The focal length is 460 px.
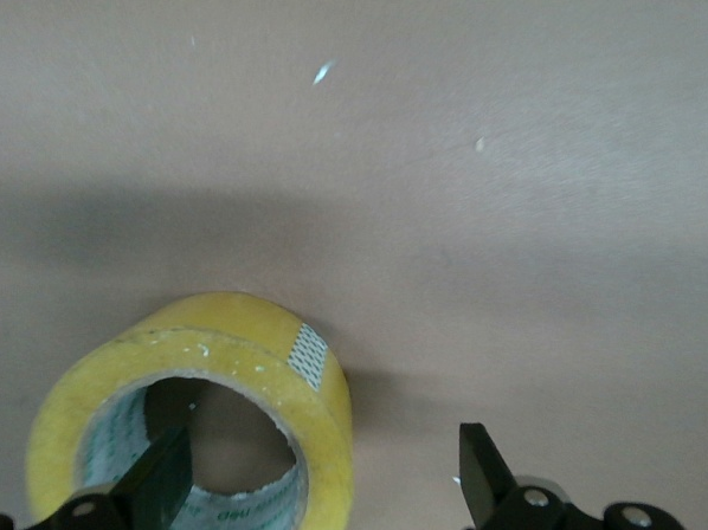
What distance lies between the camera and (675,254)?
17.8 centimetres

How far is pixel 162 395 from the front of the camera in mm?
192

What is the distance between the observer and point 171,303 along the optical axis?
0.607 feet

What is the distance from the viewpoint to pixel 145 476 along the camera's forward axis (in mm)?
118

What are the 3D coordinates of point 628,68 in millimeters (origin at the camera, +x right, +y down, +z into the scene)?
(101, -73, 168)

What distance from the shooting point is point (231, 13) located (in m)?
0.165

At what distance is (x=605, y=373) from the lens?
0.188 m

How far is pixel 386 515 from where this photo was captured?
0.645 feet

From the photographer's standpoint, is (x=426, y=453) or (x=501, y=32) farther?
(x=426, y=453)

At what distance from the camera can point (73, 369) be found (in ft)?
0.467

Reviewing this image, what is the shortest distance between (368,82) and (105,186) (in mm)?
109

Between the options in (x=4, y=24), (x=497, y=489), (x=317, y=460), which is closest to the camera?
(x=497, y=489)

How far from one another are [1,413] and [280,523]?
0.422 ft

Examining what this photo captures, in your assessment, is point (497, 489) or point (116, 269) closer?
point (497, 489)

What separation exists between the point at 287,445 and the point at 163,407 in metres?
0.055

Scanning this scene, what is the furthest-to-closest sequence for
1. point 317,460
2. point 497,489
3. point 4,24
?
point 4,24 → point 317,460 → point 497,489

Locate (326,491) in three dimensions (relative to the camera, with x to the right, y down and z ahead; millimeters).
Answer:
(-9, 76, 151)

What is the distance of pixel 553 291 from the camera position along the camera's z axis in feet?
0.603

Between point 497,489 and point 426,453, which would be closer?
point 497,489

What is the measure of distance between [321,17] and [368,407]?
0.153m

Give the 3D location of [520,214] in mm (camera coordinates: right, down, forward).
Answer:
(65, -20, 178)

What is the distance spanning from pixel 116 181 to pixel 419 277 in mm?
125

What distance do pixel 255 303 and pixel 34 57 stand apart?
0.123 meters
